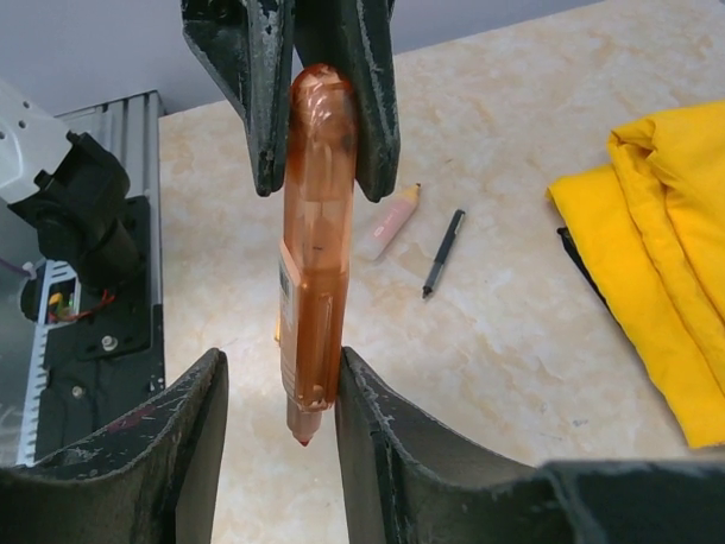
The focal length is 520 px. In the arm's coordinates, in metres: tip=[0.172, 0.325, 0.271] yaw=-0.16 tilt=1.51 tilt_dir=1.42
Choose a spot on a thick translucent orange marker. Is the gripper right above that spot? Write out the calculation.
Thick translucent orange marker: pixel (315, 273)
Going straight down, the gripper lands at: (281, 359)
Gap right in the image ≈ 0.015 m
Gap up in the image ≈ -0.006 m (as if seen from straight overhead; perspective puts the point's pixel above the landing spot)
Image right, in the arm's axes = (cos(yaw), sin(yaw)) = (cos(-0.16), sin(-0.16)) = (0.987, -0.159)
Image up, in the arm's axes = (-sin(yaw), cos(yaw)) = (0.159, 0.987)
Move = gap right × image right + gap up × image up = 0.015 × (0.987, -0.159) + (-0.006) × (0.159, 0.987) = (0.014, -0.008) m
New position = tip + move = (0.172, 0.325) + (0.014, -0.008) = (0.186, 0.317) m
Distance to move = √(0.014² + (-0.008)²) = 0.016 m
Lined up (within 0.02 m)? 0.016 < 0.02, so yes
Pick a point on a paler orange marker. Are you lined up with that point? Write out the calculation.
Paler orange marker: pixel (389, 219)
Going straight down, the gripper lands at: (281, 359)
Gap right in the image ≈ 0.063 m
Gap up in the image ≈ 0.275 m
Image right, in the arm's axes = (cos(yaw), sin(yaw)) = (cos(-0.16), sin(-0.16)) = (0.987, -0.159)
Image up, in the arm's axes = (-sin(yaw), cos(yaw)) = (0.159, 0.987)
Move = gap right × image right + gap up × image up = 0.063 × (0.987, -0.159) + 0.275 × (0.159, 0.987) = (0.106, 0.261) m
New position = tip + move = (0.172, 0.325) + (0.106, 0.261) = (0.278, 0.586) m
Distance to move = √(0.106² + 0.261²) = 0.282 m
Lined up (within 0.02 m)? 0.282 ≥ 0.02, so no
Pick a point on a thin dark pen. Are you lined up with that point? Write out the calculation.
Thin dark pen: pixel (443, 252)
Going straight down, the gripper lands at: (281, 359)
Gap right in the image ≈ 0.107 m
Gap up in the image ≈ 0.233 m
Image right, in the arm's axes = (cos(yaw), sin(yaw)) = (cos(-0.16), sin(-0.16)) = (0.987, -0.159)
Image up, in the arm's axes = (-sin(yaw), cos(yaw)) = (0.159, 0.987)
Move = gap right × image right + gap up × image up = 0.107 × (0.987, -0.159) + 0.233 × (0.159, 0.987) = (0.143, 0.213) m
New position = tip + move = (0.172, 0.325) + (0.143, 0.213) = (0.315, 0.538) m
Distance to move = √(0.143² + 0.213²) = 0.257 m
Lined up (within 0.02 m)? 0.257 ≥ 0.02, so no
